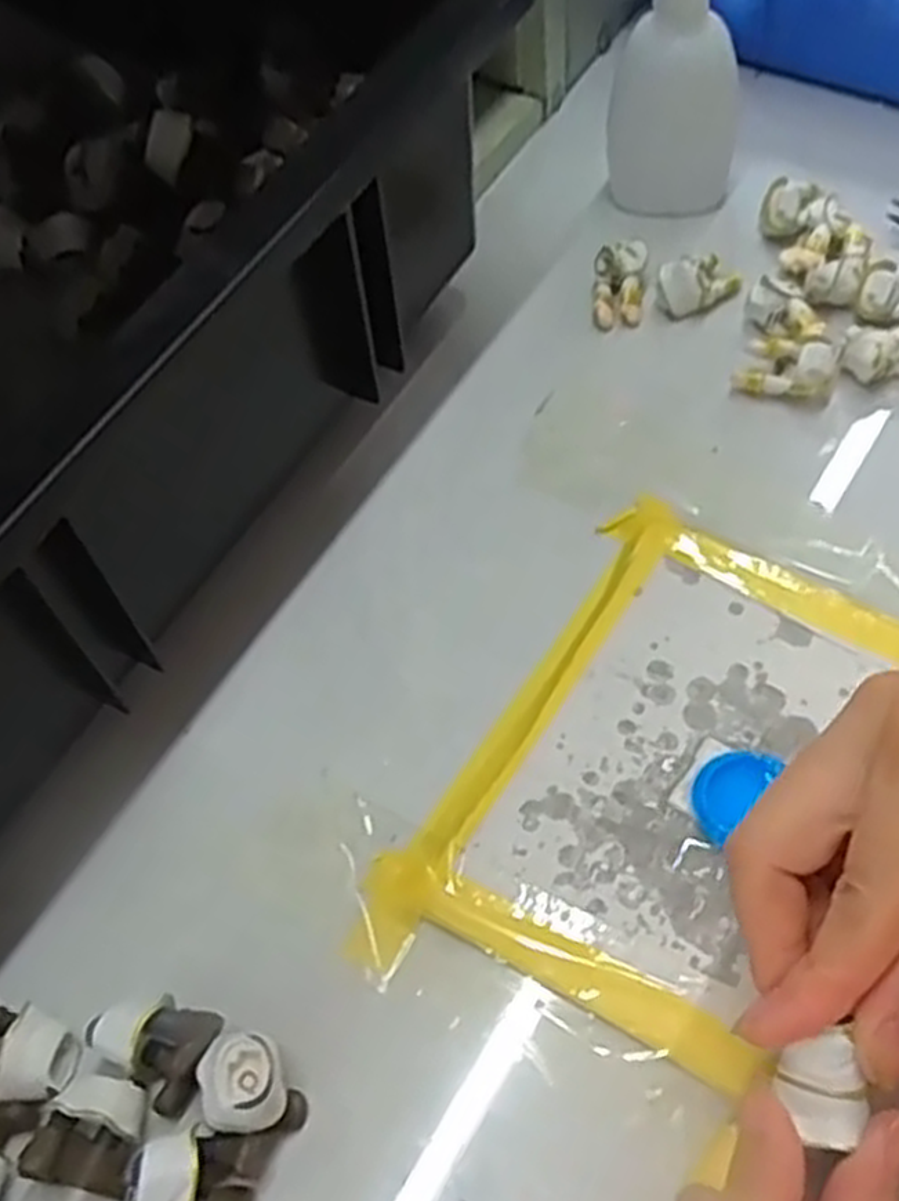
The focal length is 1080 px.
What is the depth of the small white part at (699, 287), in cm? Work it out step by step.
Endpoints: (656, 287), (741, 287)
Physical span ≈ 3.0 cm
Span in the image = 741 - 656 = 85 px
Depth = focal length · physical span / span in the image = 1080 · 3.0 / 85 = 38.1 cm
